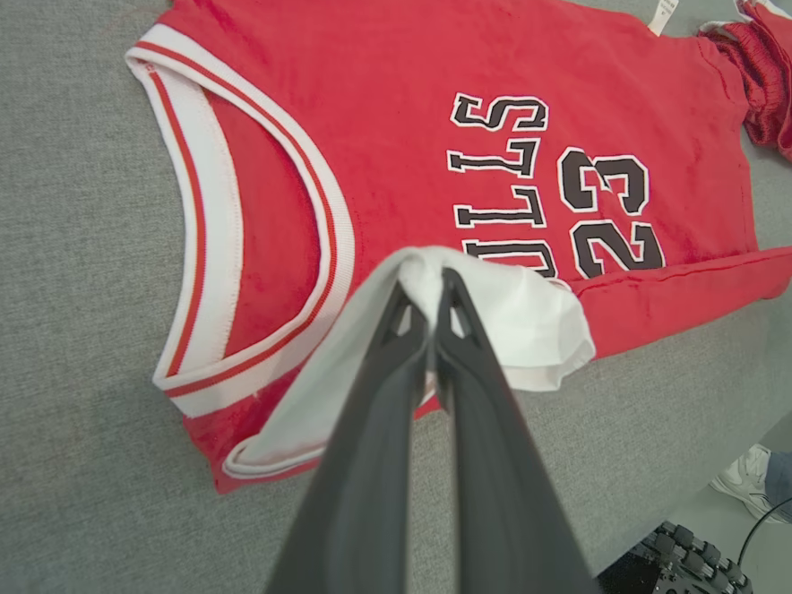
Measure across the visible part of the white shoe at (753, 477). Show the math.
Actual size: about 9.4 cm
Endpoints: (738, 498), (770, 454)
Apparent size = sqrt((770 - 738)^2 + (498 - 454)^2) = 54 px
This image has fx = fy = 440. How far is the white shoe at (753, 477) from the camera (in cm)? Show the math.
Depth = focal length * actual size / apparent size = 440 * 9.4 / 54 = 76.6 cm
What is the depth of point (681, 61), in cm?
35.7
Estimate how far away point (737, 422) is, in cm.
32.8
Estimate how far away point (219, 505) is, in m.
0.167
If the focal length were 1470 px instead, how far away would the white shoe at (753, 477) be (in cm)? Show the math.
Depth = focal length * actual size / apparent size = 1470 * 9.4 / 54 = 255.9 cm
